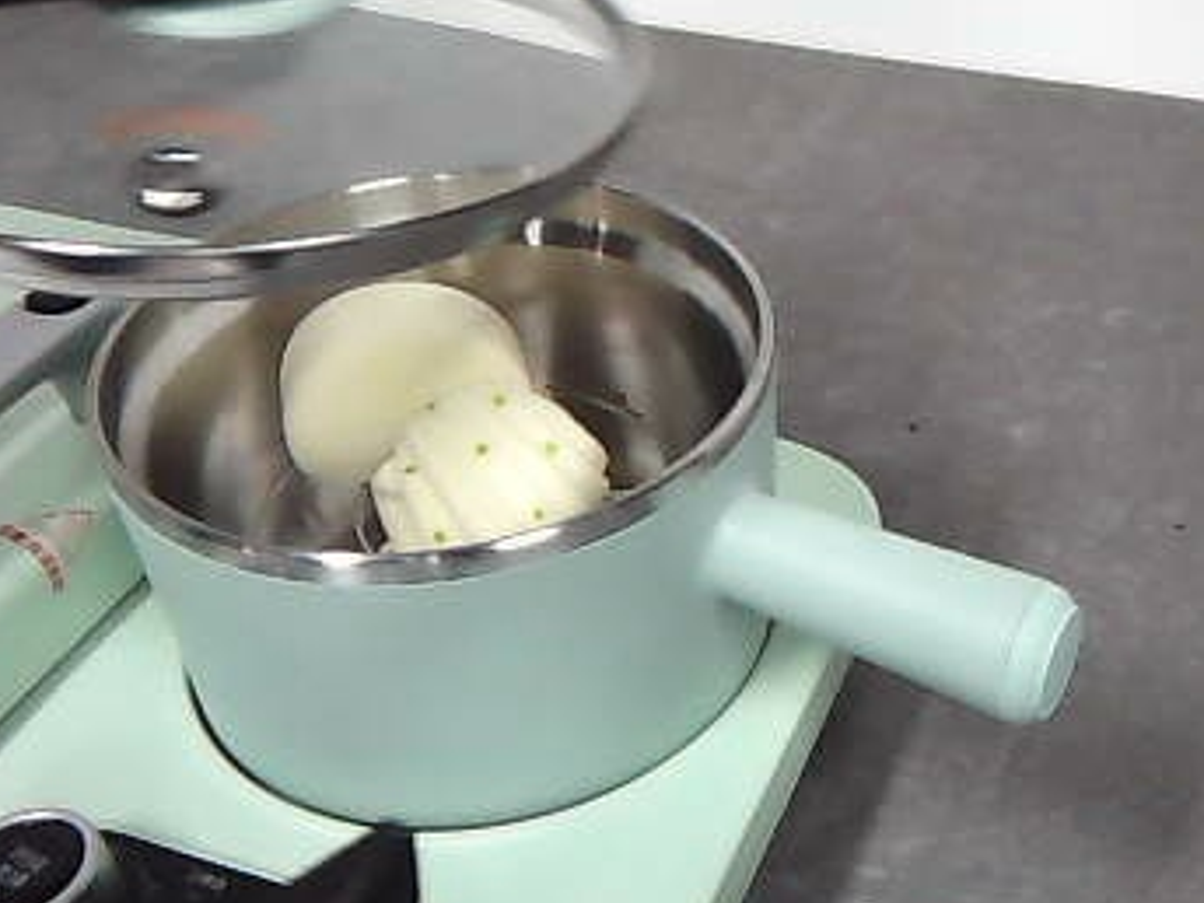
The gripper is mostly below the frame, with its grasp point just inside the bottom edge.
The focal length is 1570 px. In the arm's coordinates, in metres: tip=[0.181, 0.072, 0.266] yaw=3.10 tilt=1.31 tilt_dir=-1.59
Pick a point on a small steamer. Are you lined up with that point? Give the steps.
Small steamer: pixel (463, 600)
Going straight down, the gripper lands: below the picture
Gap right in the picture ≈ -0.082 m
Gap up in the picture ≈ 0.167 m
Picture right, in the arm's axes = (cos(yaw), sin(yaw)) = (cos(3.10), sin(3.10)) = (-0.999, 0.042)
Picture up, in the arm's axes = (-sin(yaw), cos(yaw)) = (-0.042, -0.999)
Move = gap right × picture right + gap up × picture up = -0.082 × (-0.999, 0.042) + 0.167 × (-0.042, -0.999) = (0.075, -0.170) m
New position = tip + move = (0.181, 0.072) + (0.075, -0.170) = (0.256, -0.098) m
Length of the move = √(0.075² + (-0.170)²) = 0.186 m
Lined up (within 0.02 m)? 0.186 ≥ 0.02, so no
